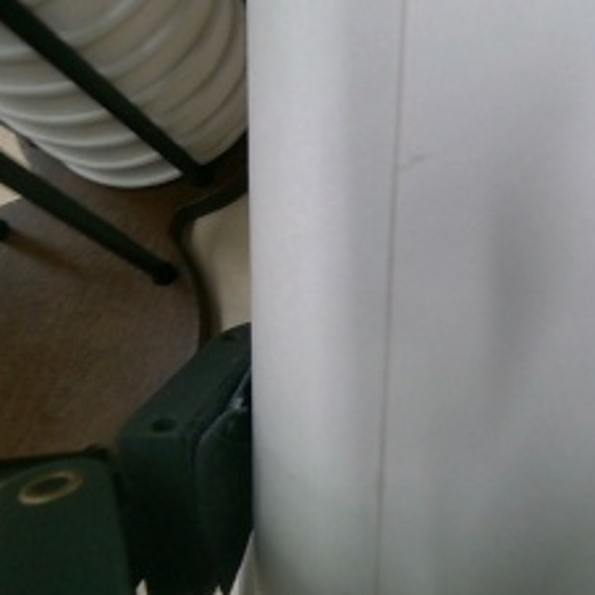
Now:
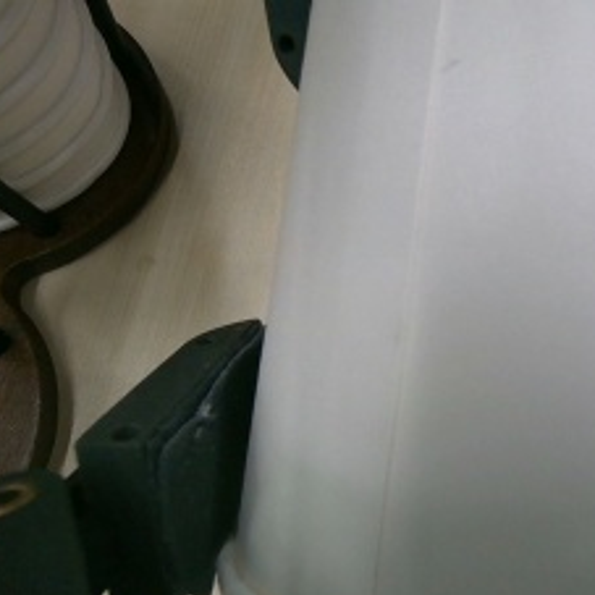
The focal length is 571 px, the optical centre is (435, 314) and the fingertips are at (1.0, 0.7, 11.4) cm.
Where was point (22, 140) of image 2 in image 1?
[187, 105]
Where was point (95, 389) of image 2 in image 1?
[239, 316]
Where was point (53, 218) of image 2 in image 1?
[208, 170]
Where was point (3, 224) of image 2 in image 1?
[171, 175]
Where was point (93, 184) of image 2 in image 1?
[236, 143]
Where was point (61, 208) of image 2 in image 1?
[213, 162]
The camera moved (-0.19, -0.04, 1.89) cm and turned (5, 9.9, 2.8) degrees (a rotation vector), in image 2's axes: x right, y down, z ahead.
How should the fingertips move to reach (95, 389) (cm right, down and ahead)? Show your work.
Same point in image 1: (239, 316)
Lens distortion: small, but the shift is too small to rely on once the turn is undone
Estimated depth ≈ 17.2 cm
Right of the camera = (x − centre x) × depth / focal length = (95 − 435) × 17.2 / 571 = -10.2 cm
Down from the camera = (y − centre y) × depth / focal length = (389 − 314) × 17.2 / 571 = 2.3 cm
Offset = (right, down, depth) − fingertips = (-10.2, 2.3, 17.2) − (1.0, 0.7, 11.4) = (-11.2, 1.6, 5.8) cm
Between the fingers? no
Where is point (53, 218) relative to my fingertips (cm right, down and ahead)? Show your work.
Same point in image 1: (208, 170)
Lens distortion: small, but the shift is too small to rely on once the turn is undone
Estimated depth ≈ 17.2 cm
Right of the camera = (x − centre x) × depth / focal length = (53 − 435) × 17.2 / 571 = -11.5 cm
Down from the camera = (y − centre y) × depth / focal length = (218 − 314) × 17.2 / 571 = -2.9 cm
Offset = (right, down, depth) − fingertips = (-11.5, -2.9, 17.2) − (1.0, 0.7, 11.4) = (-12.5, -3.6, 5.8) cm
Between the fingers? no
